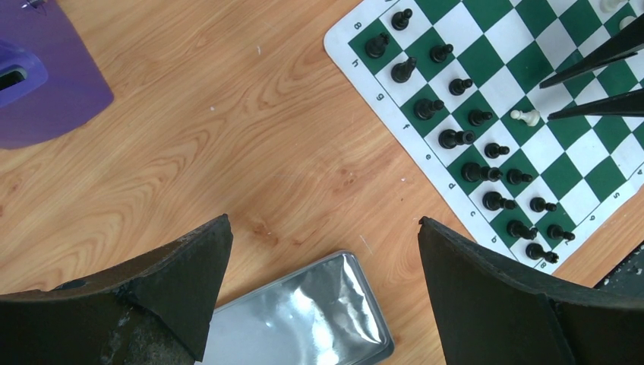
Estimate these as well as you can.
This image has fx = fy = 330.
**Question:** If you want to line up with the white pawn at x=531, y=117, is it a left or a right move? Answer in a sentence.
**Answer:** In the photo, the white pawn at x=531, y=117 is found to the right of the gripper.

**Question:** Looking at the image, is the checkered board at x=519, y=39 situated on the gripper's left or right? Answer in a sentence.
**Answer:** To center on the checkered board at x=519, y=39, the arm must translate right.

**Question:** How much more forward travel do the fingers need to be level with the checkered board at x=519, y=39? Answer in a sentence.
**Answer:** Along where the gripper points, the separation between its tips and the checkered board at x=519, y=39 is 0.231m.

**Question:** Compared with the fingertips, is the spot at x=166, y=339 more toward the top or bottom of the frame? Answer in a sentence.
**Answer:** The spot at x=166, y=339 is nearer the bottom of the frame than the fingertips.

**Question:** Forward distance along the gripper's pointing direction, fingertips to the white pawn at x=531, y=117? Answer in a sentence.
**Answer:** Along the gripper's pointing direction, the white pawn at x=531, y=117 lies ahead of the fingertips by 0.174m.

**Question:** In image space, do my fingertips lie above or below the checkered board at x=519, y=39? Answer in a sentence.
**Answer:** The fingertips appear below the checkered board at x=519, y=39 in the picture.

